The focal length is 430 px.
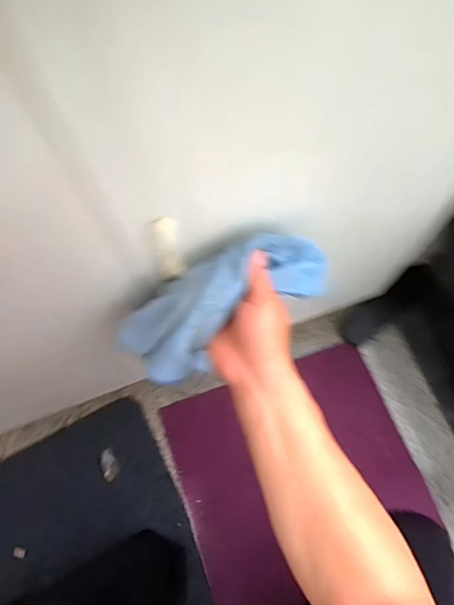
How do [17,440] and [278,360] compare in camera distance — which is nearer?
[278,360]

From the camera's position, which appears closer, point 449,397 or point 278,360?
point 278,360

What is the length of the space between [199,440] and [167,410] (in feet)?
0.29

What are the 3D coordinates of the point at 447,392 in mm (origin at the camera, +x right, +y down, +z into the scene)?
(445, 182, 863)

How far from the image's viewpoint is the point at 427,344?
35.17 inches

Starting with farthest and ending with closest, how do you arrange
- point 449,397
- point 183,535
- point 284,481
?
point 449,397
point 183,535
point 284,481

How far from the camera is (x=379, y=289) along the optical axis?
76.1cm

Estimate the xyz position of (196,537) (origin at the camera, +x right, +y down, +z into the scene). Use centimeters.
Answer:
(-5.3, 41.9, 76.1)

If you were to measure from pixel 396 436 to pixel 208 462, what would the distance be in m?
0.36

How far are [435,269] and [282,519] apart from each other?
0.70 meters

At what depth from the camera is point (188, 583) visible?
734mm

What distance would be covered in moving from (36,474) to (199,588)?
0.36m

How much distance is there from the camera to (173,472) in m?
0.81

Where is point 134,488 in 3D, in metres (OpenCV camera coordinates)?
(-0.169, 0.343, 0.784)

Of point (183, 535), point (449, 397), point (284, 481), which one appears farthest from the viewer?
point (449, 397)

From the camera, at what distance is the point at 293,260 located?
0.39 meters

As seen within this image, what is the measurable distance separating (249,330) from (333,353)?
52.7 cm

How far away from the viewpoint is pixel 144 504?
30.58 inches

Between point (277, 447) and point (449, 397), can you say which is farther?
point (449, 397)

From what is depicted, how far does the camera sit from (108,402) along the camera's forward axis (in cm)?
85.4

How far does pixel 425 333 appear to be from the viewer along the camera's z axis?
35.27 inches

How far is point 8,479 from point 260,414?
691 millimetres

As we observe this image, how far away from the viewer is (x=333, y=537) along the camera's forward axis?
316mm
